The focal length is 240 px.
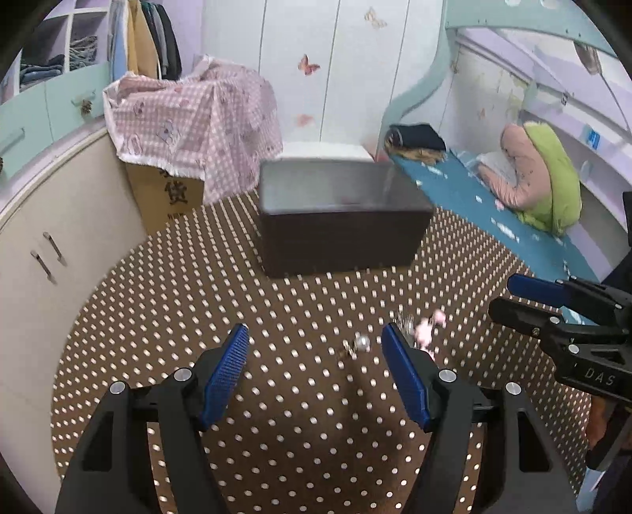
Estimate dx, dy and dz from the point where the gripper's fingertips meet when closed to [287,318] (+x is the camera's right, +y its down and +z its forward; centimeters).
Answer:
(-2.2, 0.6, 5.4)

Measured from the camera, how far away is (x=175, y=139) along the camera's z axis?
2.007 ft

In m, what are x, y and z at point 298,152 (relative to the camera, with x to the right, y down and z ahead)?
(-0.100, -0.623, 1.251)

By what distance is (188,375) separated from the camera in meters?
0.069

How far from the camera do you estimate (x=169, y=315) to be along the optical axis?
0.565ft

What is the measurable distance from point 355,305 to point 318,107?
1.453 m

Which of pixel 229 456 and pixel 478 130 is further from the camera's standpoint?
pixel 478 130

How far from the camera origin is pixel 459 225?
299 mm

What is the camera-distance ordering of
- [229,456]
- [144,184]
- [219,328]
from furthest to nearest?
[144,184] > [219,328] > [229,456]

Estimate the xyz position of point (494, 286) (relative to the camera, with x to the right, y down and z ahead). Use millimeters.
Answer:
(201, 24, 222)

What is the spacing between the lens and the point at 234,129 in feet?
2.396

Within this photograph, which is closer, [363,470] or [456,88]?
[363,470]

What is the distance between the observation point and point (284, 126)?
1.331m

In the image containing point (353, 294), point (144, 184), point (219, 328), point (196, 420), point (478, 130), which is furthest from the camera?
point (478, 130)

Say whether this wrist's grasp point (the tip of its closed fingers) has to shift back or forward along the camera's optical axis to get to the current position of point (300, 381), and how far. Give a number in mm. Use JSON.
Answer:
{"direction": "forward", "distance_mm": 19}

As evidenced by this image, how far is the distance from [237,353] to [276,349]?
0.217 ft

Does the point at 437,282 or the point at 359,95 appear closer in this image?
the point at 437,282

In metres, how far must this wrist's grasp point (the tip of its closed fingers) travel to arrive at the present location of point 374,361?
0.064

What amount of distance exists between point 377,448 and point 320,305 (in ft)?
0.390

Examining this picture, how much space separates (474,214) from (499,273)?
2.829 ft

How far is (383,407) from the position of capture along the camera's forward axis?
0.456 feet

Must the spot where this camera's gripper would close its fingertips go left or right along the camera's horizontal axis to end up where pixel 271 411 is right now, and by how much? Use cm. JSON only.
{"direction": "left", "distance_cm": 2.9}

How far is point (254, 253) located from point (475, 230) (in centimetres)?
29.4

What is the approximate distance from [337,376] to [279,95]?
4.948 ft

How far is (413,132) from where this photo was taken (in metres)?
1.191

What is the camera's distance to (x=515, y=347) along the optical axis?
0.553 feet

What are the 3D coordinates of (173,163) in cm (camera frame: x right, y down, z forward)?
(-46.3, -32.6, 64.1)
